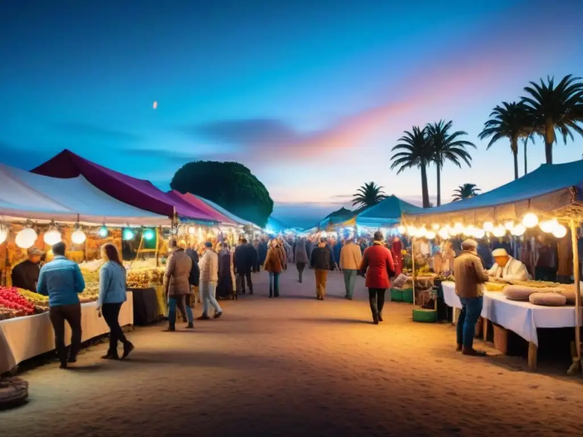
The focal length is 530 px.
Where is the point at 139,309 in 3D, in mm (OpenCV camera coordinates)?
(-3389, 2028, 11898)

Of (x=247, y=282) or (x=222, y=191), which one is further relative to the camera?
(x=222, y=191)

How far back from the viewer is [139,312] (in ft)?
39.0

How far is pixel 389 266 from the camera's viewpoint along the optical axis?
12.2m

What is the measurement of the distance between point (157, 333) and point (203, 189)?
67.2 metres

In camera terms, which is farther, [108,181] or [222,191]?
[222,191]

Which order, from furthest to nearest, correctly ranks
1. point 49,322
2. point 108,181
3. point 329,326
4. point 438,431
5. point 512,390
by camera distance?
point 108,181, point 329,326, point 49,322, point 512,390, point 438,431

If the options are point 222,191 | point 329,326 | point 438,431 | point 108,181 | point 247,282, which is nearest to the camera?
point 438,431

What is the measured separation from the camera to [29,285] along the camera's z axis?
10219 mm

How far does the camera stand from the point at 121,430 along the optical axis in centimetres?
518

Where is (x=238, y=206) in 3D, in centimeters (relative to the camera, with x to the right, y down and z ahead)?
(-759, -176, 7675)

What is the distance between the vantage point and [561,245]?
16.6m

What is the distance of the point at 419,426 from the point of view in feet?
17.3

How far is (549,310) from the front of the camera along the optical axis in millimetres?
7719

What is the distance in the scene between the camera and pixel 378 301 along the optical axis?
40.2 ft

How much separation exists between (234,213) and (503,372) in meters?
66.7

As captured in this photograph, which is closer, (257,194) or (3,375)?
(3,375)

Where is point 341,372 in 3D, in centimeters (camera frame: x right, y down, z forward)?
(70, 216, 745)

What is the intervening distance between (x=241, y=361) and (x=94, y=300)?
140 inches

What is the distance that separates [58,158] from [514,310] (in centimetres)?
1191

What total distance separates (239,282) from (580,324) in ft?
41.3

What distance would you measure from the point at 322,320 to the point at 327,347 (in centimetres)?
314

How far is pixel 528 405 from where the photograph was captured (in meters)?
5.95
